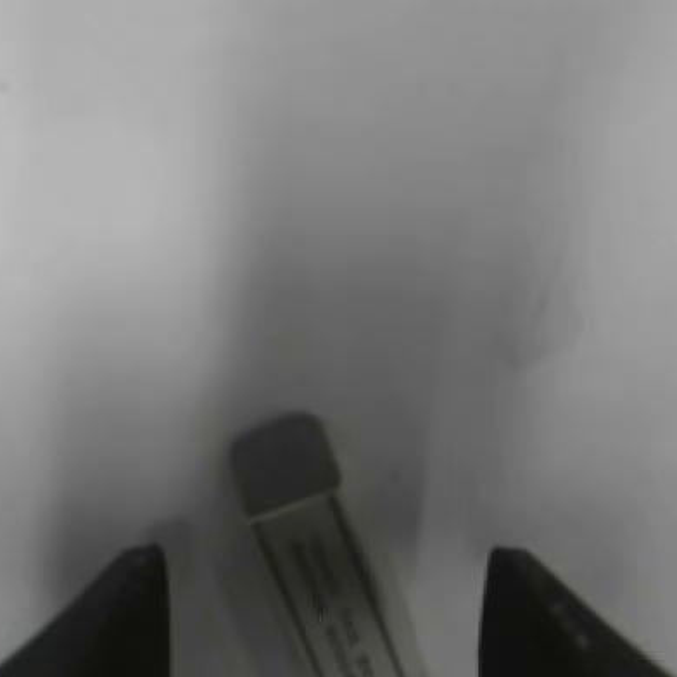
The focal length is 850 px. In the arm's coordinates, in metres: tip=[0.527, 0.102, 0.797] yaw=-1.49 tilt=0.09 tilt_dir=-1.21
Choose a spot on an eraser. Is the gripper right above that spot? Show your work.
Eraser: at (334, 605)
Spot straight below the gripper: (316, 585)
Gap right in the picture ≈ 0.003 m
Gap up in the picture ≈ -0.003 m
Picture right, in the arm's axes = (cos(yaw), sin(yaw)) = (cos(-1.49), sin(-1.49)) = (0.081, -0.997)
Picture up, in the arm's axes = (-sin(yaw), cos(yaw)) = (0.997, 0.081)
Move = gap right × picture right + gap up × picture up = 0.003 × (0.081, -0.997) + (-0.003) × (0.997, 0.081) = (-0.003, -0.003) m
New position = tip + move = (0.527, 0.102) + (-0.003, -0.003) = (0.524, 0.099) m
Distance to move = √((-0.003)² + (-0.003)²) = 0.004 m
Lined up (within 0.02 m)? 0.004 < 0.02, so yes
